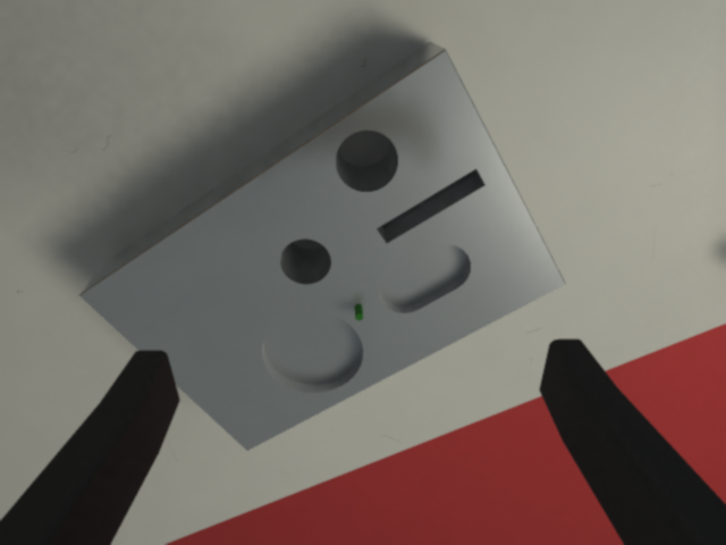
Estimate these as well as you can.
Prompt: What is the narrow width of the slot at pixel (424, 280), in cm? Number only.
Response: 2.7

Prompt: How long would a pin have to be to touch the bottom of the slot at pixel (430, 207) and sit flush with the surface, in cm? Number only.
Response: 1.7

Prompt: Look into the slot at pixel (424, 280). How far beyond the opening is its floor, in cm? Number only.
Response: 0.7

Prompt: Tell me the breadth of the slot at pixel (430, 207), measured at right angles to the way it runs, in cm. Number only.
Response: 0.9

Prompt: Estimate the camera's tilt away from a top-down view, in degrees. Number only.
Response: 28

